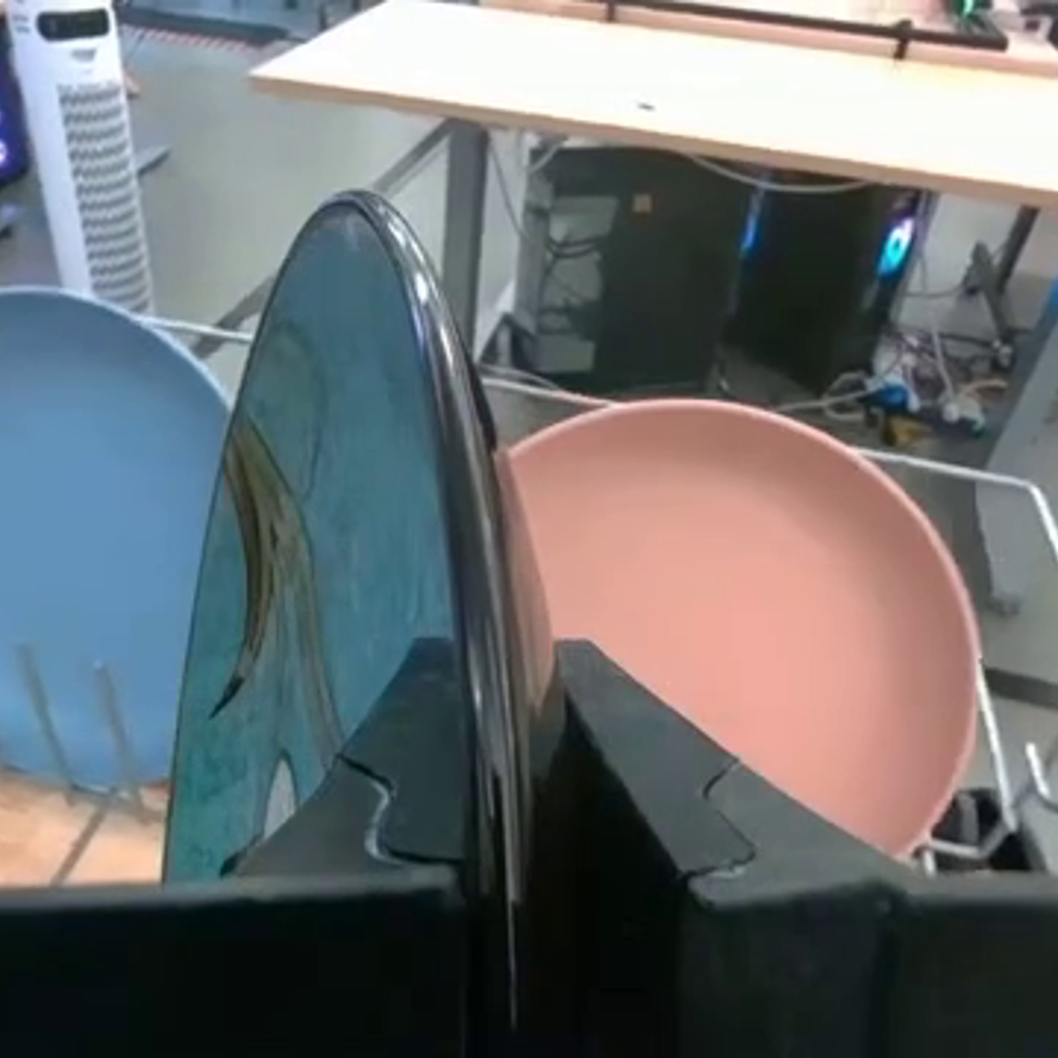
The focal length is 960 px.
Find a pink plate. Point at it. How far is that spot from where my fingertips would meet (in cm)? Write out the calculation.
Where the fingertips would meet: pixel (546, 688), depth ≈ 10.9 cm
Pink plate: pixel (742, 559), depth ≈ 33.4 cm
Forward = object depth - fingertip depth = 33.4 - 10.9 = 22.5 cm
Right of the fingertips ≈ 9.0 cm
Down from the fingertips ≈ -0.6 cm
Total distance = √(forward² + right² + down²) = √(22.5² + 9.0² + (-0.6)²) = 24.2 cm
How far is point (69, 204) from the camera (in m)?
1.681
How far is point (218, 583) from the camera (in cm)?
19.8
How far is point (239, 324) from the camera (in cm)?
256.3
